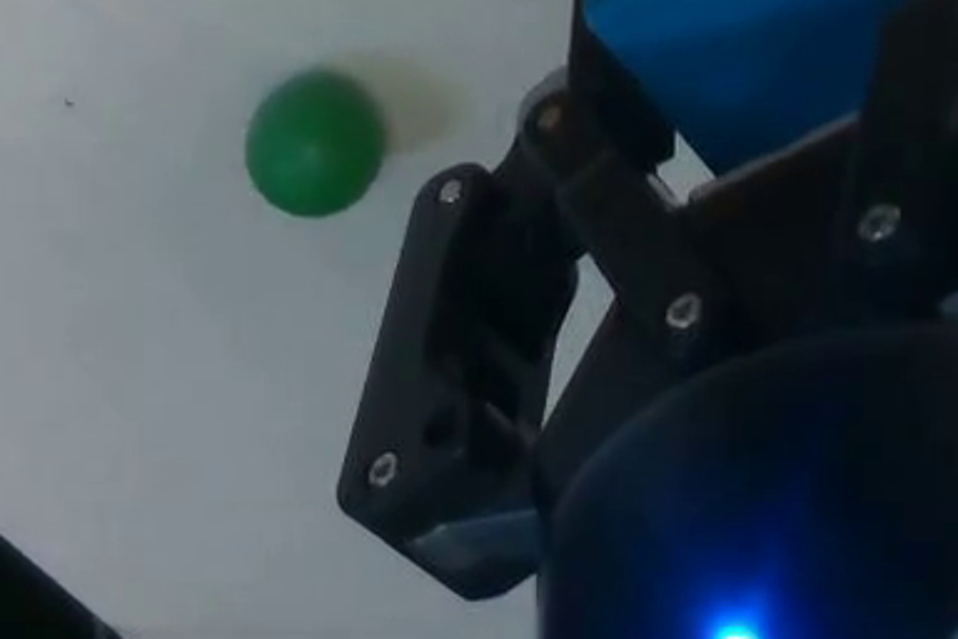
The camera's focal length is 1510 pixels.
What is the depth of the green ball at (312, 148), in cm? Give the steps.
Real size ≈ 4.5 cm
Edges: (264, 197), (368, 93)
Apparent size = √((368 - 264)² + (197 - 93)²) = 147 px
Depth = focal length × real size / apparent size = 1510 × 4.5 / 147 = 46.2 cm
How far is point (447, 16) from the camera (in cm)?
46.8
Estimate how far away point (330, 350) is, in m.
0.574
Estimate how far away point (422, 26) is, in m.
0.471
